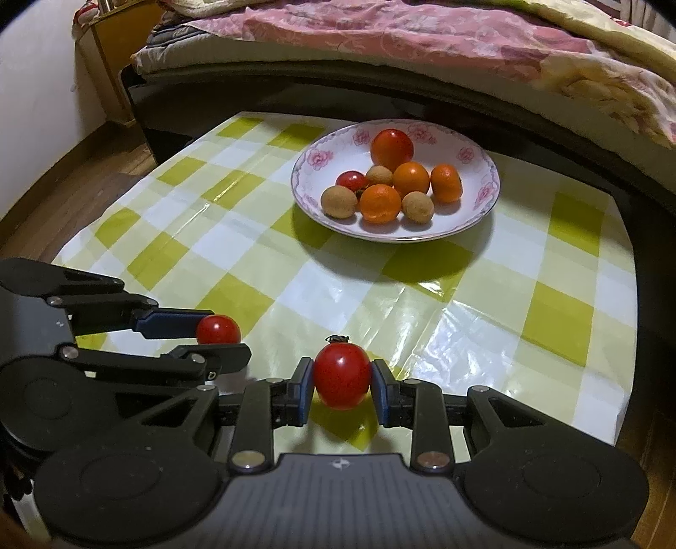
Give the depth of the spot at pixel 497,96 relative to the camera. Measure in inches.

It's 9.2 inches away.

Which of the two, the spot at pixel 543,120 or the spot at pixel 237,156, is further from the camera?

That's the spot at pixel 237,156.

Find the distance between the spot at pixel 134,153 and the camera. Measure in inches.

The camera is 39.6 inches from the spot at pixel 134,153.

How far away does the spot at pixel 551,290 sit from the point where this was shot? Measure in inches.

The spot at pixel 551,290 sits about 8.0 inches away.

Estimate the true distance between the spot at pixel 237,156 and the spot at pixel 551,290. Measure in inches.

Roughly 14.6 inches.

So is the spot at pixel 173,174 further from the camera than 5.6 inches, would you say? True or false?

True.

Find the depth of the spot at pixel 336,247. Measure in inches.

Around 9.9 inches.

